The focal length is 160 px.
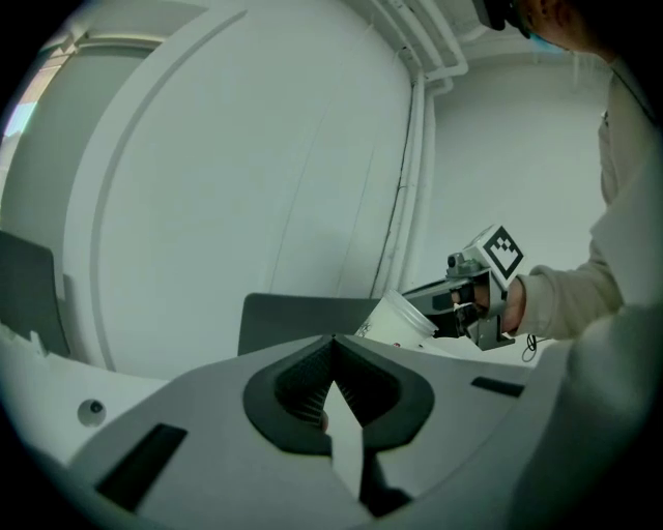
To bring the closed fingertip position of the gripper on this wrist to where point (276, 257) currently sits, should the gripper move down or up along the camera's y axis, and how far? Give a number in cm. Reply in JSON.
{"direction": "up", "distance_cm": 7.1}

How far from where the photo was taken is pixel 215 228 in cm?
31.3

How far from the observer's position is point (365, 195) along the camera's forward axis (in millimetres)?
614

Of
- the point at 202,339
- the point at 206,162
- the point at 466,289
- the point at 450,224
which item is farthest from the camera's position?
the point at 450,224

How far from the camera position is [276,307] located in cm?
32.0

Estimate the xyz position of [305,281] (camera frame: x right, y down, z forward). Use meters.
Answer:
(-0.088, 0.057, 0.504)

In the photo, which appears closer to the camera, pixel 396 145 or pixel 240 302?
pixel 240 302

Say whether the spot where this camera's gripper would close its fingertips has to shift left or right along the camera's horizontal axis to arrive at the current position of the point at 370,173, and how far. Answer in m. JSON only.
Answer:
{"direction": "right", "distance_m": 0.158}

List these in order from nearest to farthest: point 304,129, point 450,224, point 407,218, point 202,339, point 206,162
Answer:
point 206,162, point 202,339, point 304,129, point 407,218, point 450,224

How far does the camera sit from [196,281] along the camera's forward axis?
0.301m

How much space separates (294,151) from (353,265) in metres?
0.467

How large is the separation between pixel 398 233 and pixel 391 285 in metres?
0.248

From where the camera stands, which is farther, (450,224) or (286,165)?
(450,224)

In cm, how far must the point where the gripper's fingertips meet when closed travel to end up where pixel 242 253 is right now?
35.4

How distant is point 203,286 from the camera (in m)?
0.313

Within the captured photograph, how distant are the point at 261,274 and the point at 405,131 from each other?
1133 millimetres

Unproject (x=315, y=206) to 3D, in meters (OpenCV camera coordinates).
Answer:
(-0.052, -0.181, 0.475)

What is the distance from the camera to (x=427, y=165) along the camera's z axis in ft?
2.694

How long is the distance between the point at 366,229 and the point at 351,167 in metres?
0.261

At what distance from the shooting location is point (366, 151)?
1.865ft

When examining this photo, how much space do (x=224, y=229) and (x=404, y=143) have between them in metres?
1.045

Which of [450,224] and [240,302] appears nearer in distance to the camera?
[240,302]

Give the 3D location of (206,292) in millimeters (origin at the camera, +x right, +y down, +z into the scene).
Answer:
(-306, 71, 320)

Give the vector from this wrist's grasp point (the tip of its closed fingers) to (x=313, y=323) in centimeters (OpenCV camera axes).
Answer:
(-5.7, 10.5, 28.4)

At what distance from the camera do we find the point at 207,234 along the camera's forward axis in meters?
0.303

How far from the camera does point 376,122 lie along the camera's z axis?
0.575 meters

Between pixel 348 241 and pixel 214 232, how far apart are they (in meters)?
0.445
